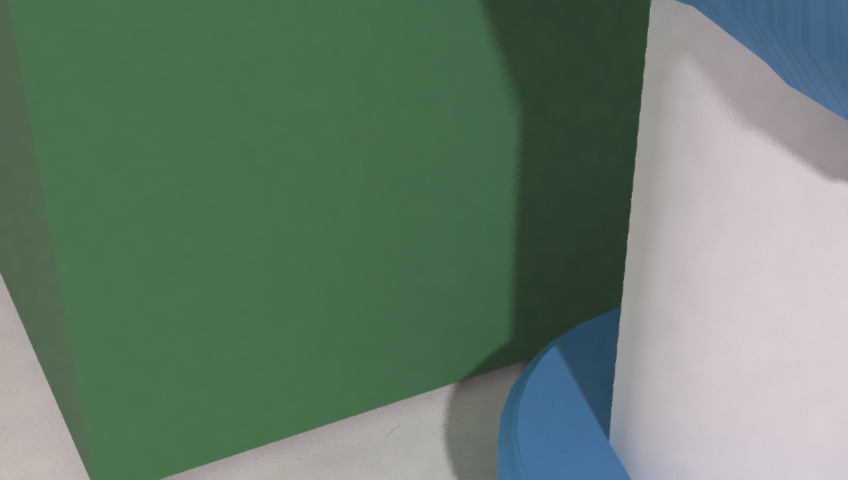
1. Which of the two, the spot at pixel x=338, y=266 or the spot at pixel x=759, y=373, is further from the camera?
In terms of distance to the camera, between the spot at pixel x=338, y=266 and the spot at pixel x=759, y=373 the larger belongs to the spot at pixel x=338, y=266.
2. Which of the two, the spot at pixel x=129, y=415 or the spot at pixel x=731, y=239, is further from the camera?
In terms of distance to the camera, between the spot at pixel x=129, y=415 and the spot at pixel x=731, y=239 the larger belongs to the spot at pixel x=129, y=415.
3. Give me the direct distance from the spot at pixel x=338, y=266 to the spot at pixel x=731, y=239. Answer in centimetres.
A string stretched from the spot at pixel x=338, y=266 to the spot at pixel x=731, y=239 would measure 11.4 cm.
